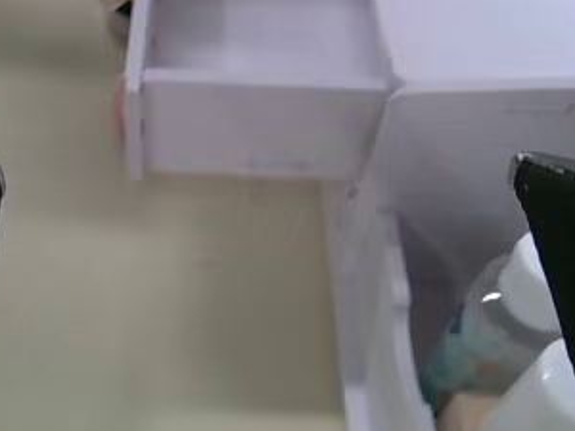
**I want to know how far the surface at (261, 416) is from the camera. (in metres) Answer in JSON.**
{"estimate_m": 0.293}

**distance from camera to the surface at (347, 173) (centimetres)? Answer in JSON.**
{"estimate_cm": 26.8}

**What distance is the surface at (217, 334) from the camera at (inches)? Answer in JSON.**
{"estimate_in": 12.1}

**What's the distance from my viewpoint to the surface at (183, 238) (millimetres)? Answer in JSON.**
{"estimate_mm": 328}

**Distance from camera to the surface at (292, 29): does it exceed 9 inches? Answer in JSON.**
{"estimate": true}

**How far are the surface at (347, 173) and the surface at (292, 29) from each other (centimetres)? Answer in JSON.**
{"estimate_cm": 7.0}

